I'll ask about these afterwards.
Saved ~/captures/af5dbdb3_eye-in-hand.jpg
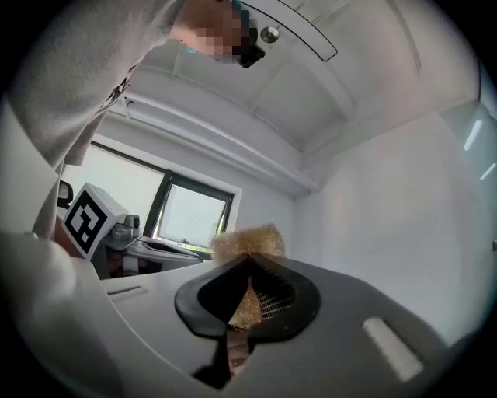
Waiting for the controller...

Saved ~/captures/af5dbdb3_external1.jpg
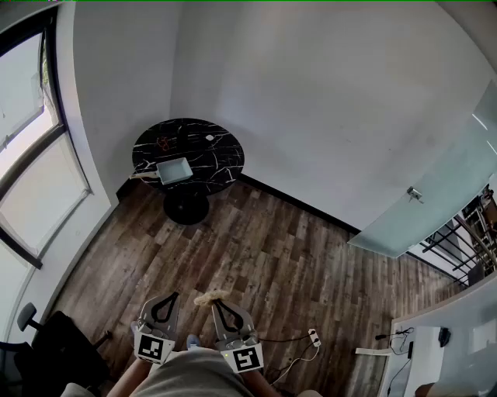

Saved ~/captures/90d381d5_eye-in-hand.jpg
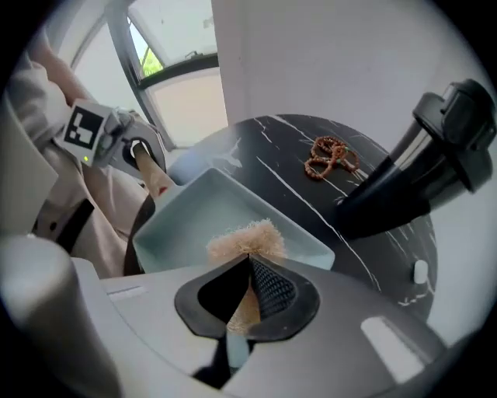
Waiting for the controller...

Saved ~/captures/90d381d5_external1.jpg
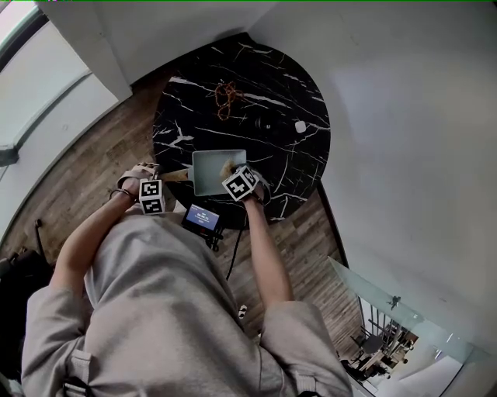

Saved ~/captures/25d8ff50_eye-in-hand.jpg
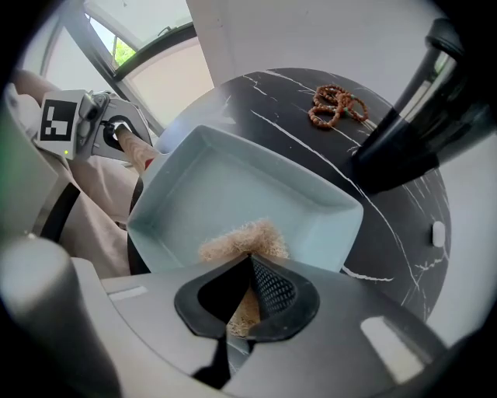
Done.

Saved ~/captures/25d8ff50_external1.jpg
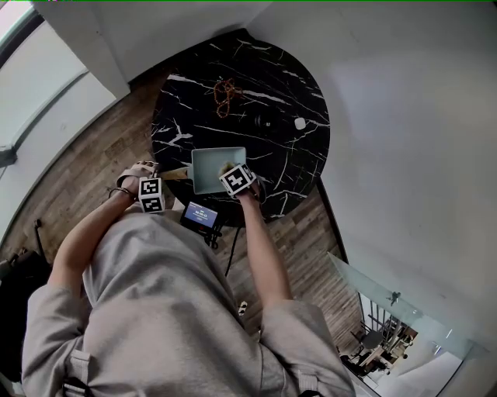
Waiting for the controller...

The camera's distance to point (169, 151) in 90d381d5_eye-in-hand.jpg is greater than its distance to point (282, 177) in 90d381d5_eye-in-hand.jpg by 110.2 centimetres.
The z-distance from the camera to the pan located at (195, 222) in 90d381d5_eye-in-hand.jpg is 16.1 centimetres.
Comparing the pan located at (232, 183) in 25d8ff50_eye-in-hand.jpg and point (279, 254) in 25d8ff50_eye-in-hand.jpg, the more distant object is the pan located at (232, 183) in 25d8ff50_eye-in-hand.jpg.
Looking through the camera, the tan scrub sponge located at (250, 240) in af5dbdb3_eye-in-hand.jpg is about 11.7 centimetres away.
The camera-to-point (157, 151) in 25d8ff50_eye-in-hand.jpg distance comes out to 12.2 centimetres.
